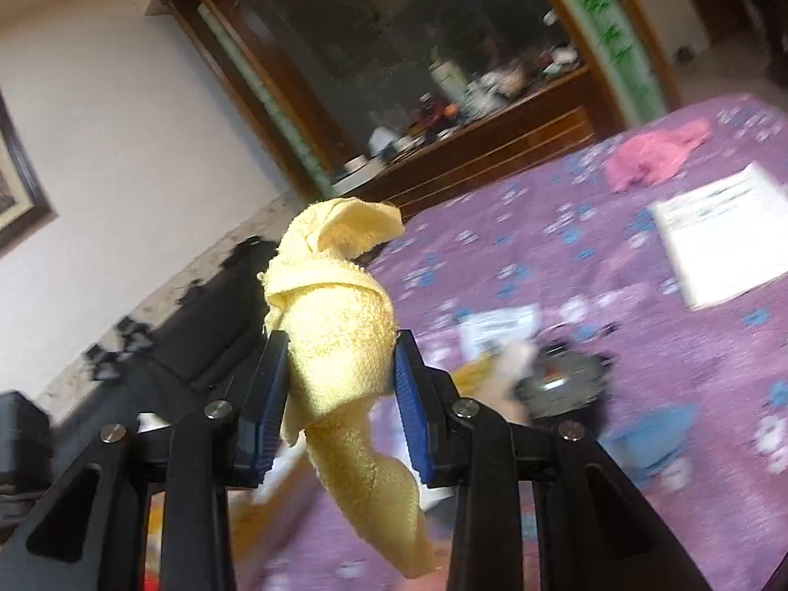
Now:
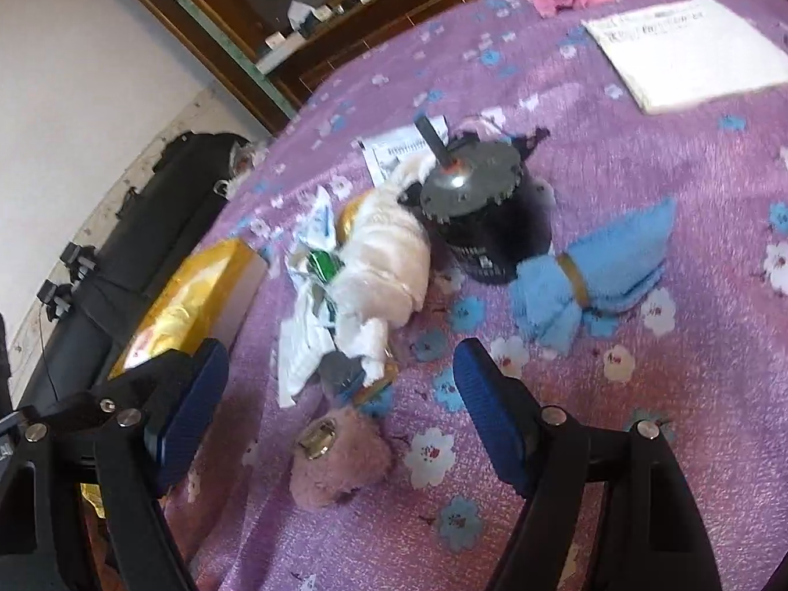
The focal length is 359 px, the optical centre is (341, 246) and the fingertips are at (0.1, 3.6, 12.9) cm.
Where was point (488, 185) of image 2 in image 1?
[575, 390]
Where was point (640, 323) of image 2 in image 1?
[662, 481]
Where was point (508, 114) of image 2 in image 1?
[585, 307]
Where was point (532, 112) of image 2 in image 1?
[604, 309]
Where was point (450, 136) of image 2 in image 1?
[544, 337]
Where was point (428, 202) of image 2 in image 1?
[532, 399]
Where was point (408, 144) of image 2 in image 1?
[501, 326]
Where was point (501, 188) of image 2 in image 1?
[584, 393]
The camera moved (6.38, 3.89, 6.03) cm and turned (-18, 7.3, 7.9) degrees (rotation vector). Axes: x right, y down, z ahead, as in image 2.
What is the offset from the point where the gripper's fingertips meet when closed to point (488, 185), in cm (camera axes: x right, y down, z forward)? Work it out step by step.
In image 1: (575, 390)
Lens distortion: too large to triangulate
Estimated depth ≈ 15.4 cm
Right of the camera ≈ 6.8 cm
Down from the camera ≈ -2.8 cm
Offset = (right, down, depth) − fingertips = (6.8, -2.8, 15.4) − (0.1, 3.6, 12.9) = (6.7, -6.4, 2.5) cm
Would the fingertips close on that exact spot? no
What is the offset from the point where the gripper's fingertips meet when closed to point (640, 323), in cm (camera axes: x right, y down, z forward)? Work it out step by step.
In image 1: (662, 481)
Lens distortion: too large to triangulate
Estimated depth ≈ 11.0 cm
Right of the camera ≈ 12.7 cm
Down from the camera ≈ 3.3 cm
Offset = (right, down, depth) − fingertips = (12.7, 3.3, 11.0) − (0.1, 3.6, 12.9) = (12.6, -0.3, -1.9) cm
Would the fingertips close on that exact spot? no
